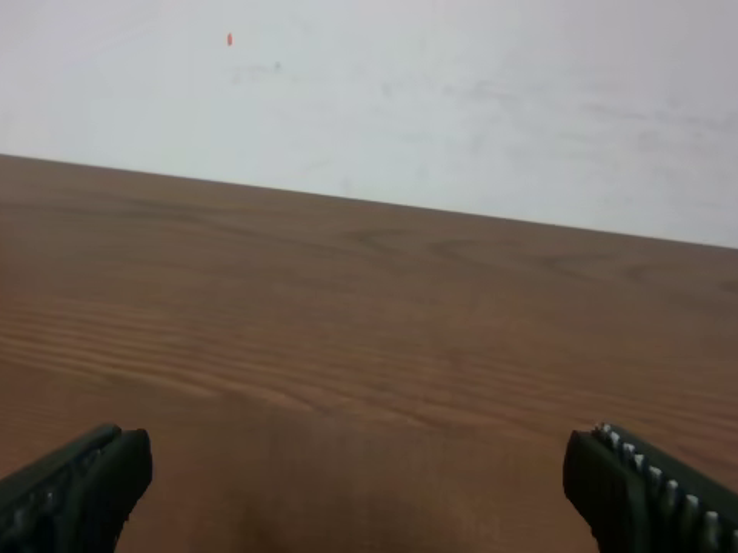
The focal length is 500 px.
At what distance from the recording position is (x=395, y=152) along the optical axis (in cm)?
58.9

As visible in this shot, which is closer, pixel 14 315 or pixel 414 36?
pixel 14 315

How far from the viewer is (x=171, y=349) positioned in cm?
35.7

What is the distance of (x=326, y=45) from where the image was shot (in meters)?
0.536

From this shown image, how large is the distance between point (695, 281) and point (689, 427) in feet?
0.804

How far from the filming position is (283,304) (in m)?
0.418

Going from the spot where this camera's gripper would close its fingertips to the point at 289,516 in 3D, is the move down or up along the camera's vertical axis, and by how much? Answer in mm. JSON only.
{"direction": "down", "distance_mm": 92}

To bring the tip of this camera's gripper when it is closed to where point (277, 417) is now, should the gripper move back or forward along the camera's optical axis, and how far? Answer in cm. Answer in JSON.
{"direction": "forward", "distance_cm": 22.0}

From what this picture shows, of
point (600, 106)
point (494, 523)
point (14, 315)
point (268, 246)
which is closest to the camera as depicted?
point (494, 523)

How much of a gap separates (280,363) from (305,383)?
2.6 centimetres

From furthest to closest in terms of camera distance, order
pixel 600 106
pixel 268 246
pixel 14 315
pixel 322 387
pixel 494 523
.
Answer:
pixel 600 106 > pixel 268 246 > pixel 14 315 > pixel 322 387 > pixel 494 523

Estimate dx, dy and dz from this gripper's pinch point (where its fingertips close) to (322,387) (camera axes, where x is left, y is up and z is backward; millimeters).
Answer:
(30, -42, -245)

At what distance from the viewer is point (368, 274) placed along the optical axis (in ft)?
1.554

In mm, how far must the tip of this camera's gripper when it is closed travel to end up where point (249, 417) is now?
235

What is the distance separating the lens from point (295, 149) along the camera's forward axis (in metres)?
0.596

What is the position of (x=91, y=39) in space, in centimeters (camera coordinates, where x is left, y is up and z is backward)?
(31.2, 26.7, -55.1)

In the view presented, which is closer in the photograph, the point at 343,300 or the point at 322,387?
the point at 322,387

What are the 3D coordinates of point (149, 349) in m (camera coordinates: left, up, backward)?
(0.157, -0.052, -0.355)

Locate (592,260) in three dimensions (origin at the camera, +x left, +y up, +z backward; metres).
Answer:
(-0.244, 0.018, -0.548)

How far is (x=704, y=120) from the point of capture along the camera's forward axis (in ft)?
1.787

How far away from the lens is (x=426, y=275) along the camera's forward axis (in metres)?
0.482

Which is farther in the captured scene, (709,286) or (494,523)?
(709,286)

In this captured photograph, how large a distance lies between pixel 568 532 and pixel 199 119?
0.548 meters

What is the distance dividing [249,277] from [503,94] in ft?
1.110

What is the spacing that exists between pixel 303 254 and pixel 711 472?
1.189 ft

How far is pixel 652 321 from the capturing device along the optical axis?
17.92 inches

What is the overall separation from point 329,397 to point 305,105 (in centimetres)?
36.6
